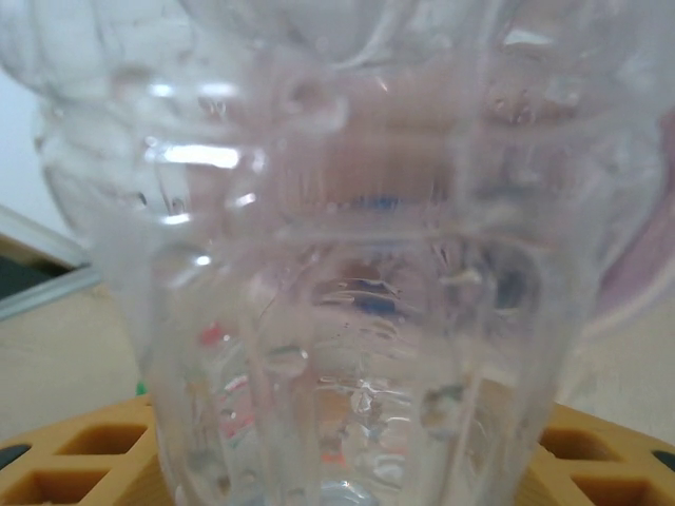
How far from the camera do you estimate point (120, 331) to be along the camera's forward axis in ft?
2.03

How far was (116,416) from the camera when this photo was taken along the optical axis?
0.07m

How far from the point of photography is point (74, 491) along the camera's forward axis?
6.0 centimetres

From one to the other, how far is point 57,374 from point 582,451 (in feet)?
2.43

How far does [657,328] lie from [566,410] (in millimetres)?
402

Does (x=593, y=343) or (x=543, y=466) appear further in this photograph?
(x=593, y=343)

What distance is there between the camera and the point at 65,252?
2.524 ft

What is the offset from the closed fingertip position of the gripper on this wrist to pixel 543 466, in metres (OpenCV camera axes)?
(0.029, -0.003, -0.035)

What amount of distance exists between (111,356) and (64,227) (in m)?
0.27

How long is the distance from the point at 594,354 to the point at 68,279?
2.561 ft

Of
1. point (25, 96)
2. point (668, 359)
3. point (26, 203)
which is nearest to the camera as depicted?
point (668, 359)

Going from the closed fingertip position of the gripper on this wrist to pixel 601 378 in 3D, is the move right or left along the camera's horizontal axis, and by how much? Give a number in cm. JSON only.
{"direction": "right", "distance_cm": 24.6}

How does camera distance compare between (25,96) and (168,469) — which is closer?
(168,469)

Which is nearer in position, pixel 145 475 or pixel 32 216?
pixel 145 475

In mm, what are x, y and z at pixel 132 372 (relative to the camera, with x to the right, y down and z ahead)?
(-283, 171, 577)

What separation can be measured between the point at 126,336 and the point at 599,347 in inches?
23.69

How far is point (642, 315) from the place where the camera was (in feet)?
1.28

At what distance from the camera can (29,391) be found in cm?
63.2

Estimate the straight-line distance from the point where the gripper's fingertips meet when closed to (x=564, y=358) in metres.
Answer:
0.38

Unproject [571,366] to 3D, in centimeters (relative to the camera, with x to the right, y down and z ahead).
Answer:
(22.6, 11.1, 39.4)

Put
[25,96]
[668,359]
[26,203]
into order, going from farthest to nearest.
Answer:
[26,203]
[25,96]
[668,359]

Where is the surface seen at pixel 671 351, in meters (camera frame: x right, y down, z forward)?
(0.303, 0.091, 0.371)

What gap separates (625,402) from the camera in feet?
1.20

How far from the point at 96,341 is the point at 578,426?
2.288 ft

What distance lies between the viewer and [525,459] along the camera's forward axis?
6.2 cm

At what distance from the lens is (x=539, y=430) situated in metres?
0.07

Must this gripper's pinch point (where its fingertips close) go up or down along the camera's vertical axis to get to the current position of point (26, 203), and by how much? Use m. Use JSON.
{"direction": "up", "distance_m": 0.107}
